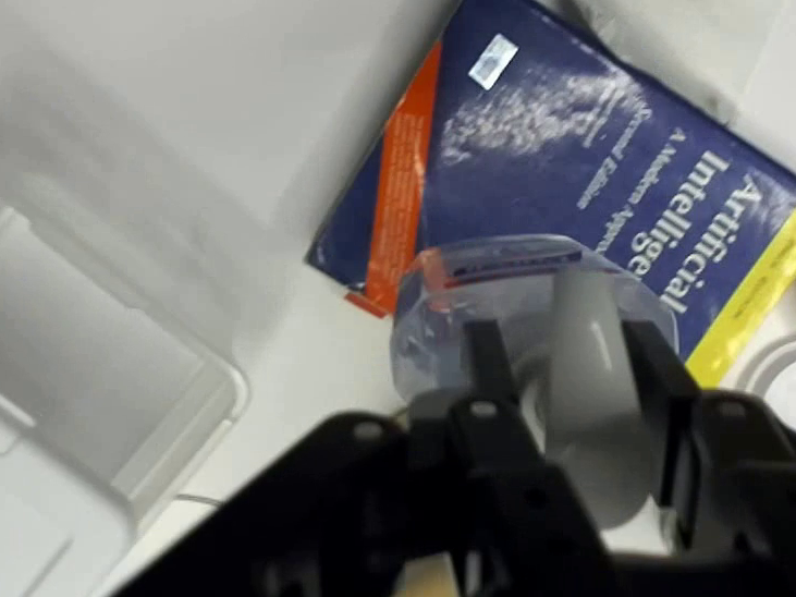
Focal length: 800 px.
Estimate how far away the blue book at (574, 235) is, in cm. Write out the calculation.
Actual span ≈ 24.1 cm
Opposite edges: (391, 117), (744, 345)
Apparent span = √((744 − 391)² + (345 − 117)²) = 420 px
Distance = focal length × actual span / apparent span = 800 × 24.1 / 420 = 45.9 cm
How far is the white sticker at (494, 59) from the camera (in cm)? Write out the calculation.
Actual span ≈ 2.7 cm
Opposite edges: (478, 83), (508, 40)
Apparent span = √((508 − 478)² + (83 − 40)²) = 52 px
Distance = focal length × actual span / apparent span = 800 × 2.7 / 52 = 41.5 cm
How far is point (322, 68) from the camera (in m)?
0.465
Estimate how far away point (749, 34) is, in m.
0.467
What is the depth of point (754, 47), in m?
0.469
